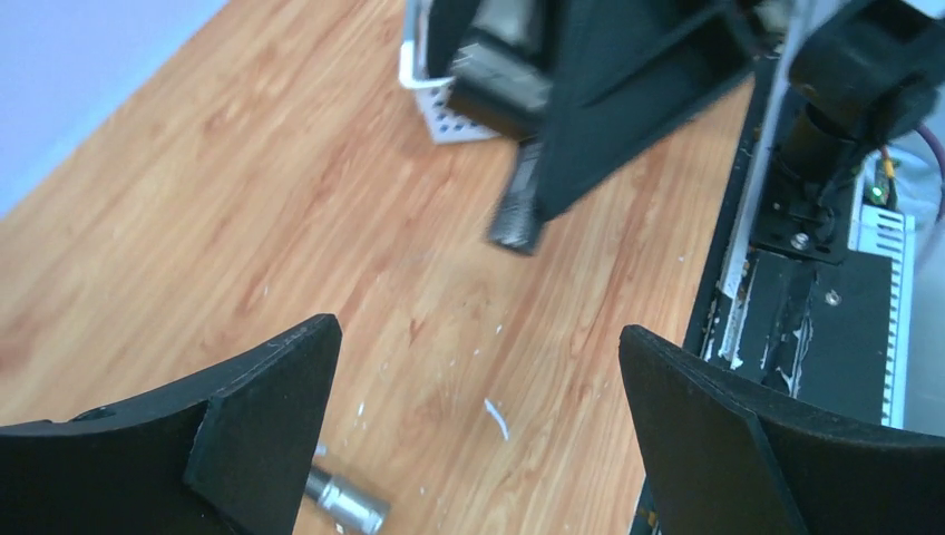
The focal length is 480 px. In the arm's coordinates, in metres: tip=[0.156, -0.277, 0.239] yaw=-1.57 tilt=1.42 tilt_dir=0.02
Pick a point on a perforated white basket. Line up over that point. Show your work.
Perforated white basket: pixel (450, 128)
Going straight down, the gripper lands at: (521, 463)
Offset right in the picture ≈ -0.060 m
Offset up in the picture ≈ 0.307 m
Picture right, in the arm's axes = (cos(yaw), sin(yaw)) = (cos(-1.57), sin(-1.57)) = (0.001, -1.000)
Picture up, in the arm's axes = (-sin(yaw), cos(yaw)) = (1.000, 0.001)
Move = offset right * picture right + offset up * picture up = -0.060 * (0.001, -1.000) + 0.307 * (1.000, 0.001) = (0.307, 0.060) m
New position = tip + move = (0.156, -0.277) + (0.307, 0.060) = (0.463, -0.217) m
Length of the move = sqrt(0.307^2 + 0.060^2) = 0.313 m
Lined up already (within 0.02 m)? 0.313 >= 0.02, so no
